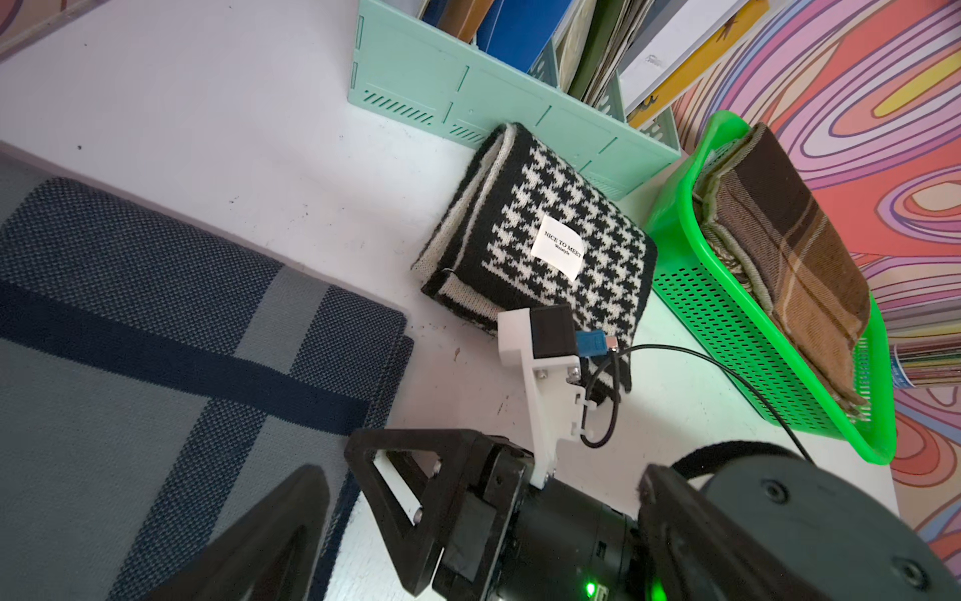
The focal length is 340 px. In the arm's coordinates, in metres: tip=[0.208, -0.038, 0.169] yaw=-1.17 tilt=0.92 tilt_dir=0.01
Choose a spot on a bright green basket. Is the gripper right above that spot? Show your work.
Bright green basket: at (698, 289)
Where the gripper would land: (387, 458)
Offset right in the picture ≈ 0.307 m
Offset up in the picture ≈ 0.146 m
Picture right, in the arm's axes = (cos(yaw), sin(yaw)) = (cos(-1.17), sin(-1.17)) = (0.390, -0.921)
Picture up, in the arm's axes = (-sin(yaw), cos(yaw)) = (0.921, 0.390)
Move = offset right × picture right + offset up × picture up = 0.307 × (0.390, -0.921) + 0.146 × (0.921, 0.390) = (0.254, -0.226) m
Target = tip + move = (0.208, -0.038) + (0.254, -0.226) = (0.462, -0.264) m
Distance to move = √(0.254² + (-0.226)²) = 0.340 m
Lined up (within 0.02 m)? 0.340 ≥ 0.02, so no
